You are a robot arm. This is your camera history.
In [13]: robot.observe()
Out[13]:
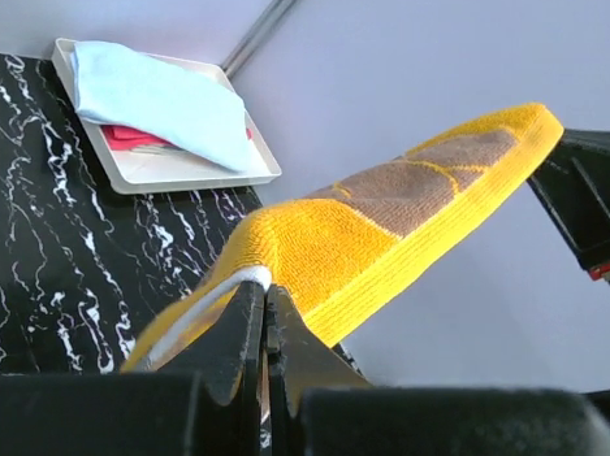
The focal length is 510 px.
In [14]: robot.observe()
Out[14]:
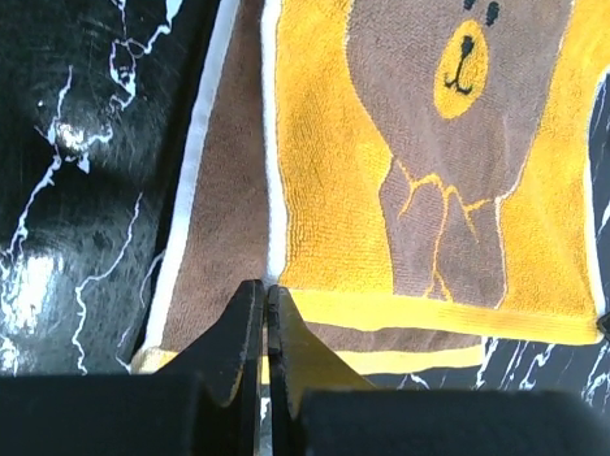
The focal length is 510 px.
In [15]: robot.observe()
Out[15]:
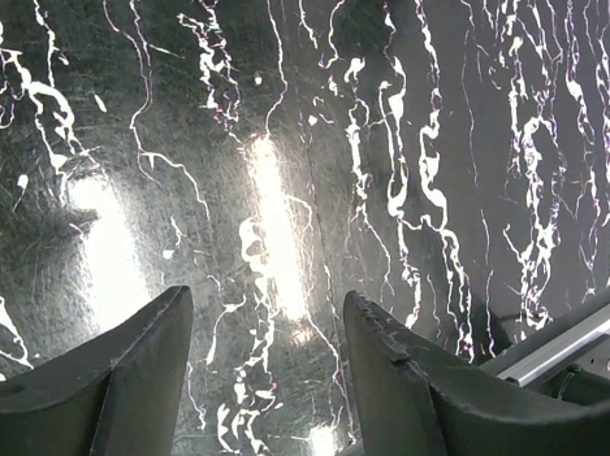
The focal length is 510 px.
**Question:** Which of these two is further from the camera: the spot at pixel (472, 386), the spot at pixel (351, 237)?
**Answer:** The spot at pixel (351, 237).

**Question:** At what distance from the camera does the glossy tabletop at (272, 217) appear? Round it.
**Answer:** 35 centimetres.

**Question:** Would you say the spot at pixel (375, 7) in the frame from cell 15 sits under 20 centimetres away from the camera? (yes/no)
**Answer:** No.

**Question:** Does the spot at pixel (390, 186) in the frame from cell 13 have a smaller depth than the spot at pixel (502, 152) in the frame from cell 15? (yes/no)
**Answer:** Yes.

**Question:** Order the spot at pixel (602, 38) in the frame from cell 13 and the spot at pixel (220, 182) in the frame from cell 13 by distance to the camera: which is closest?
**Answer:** The spot at pixel (602, 38) in the frame from cell 13.

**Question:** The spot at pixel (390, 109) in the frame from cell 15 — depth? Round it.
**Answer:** 39 centimetres.

